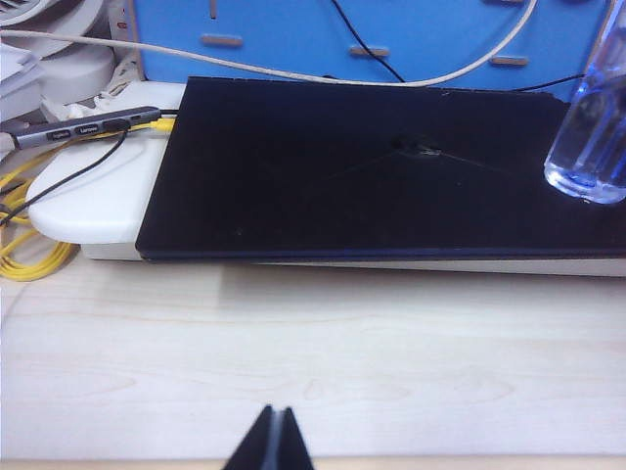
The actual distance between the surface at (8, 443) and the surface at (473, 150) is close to thirty-three centimetres.
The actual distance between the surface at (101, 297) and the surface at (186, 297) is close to five centimetres.
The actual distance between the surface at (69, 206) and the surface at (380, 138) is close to twenty-two centimetres.
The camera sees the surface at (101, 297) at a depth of twenty-eight centimetres.
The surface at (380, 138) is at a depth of thirty-five centimetres.
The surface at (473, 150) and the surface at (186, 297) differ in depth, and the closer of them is the surface at (186, 297).
